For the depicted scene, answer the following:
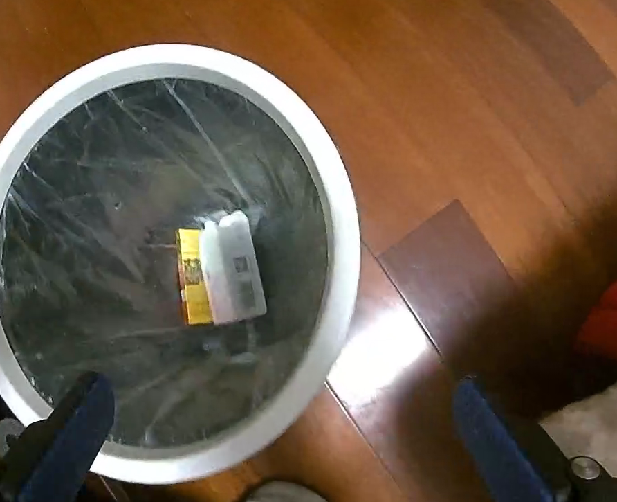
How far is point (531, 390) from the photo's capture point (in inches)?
16.93

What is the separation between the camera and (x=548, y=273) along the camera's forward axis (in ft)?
1.469

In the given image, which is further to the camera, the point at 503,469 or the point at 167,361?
the point at 167,361

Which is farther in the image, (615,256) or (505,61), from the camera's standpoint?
(505,61)

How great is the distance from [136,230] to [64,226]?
85mm

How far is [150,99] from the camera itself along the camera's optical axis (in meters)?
0.248

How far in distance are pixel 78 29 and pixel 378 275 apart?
586 mm

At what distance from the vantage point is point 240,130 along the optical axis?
0.264m

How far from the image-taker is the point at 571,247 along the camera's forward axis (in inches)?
17.71

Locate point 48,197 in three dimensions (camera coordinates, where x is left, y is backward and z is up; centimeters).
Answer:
(18.4, -26.1, 3.8)

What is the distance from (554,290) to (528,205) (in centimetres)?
10.5

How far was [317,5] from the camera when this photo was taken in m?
0.516

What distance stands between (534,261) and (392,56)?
1.001 ft

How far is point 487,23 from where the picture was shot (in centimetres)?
49.9

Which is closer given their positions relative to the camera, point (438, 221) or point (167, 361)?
point (167, 361)

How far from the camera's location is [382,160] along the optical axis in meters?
0.478

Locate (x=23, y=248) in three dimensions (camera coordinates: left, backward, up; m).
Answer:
(0.196, -0.248, 0.002)

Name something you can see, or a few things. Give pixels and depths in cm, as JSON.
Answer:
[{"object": "yellow cigarette pack", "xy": [191, 287], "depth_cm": 42.3}, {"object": "white box", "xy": [235, 268], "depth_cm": 43.1}, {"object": "round white-rimmed trash bin", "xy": [342, 230], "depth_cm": 19.4}]
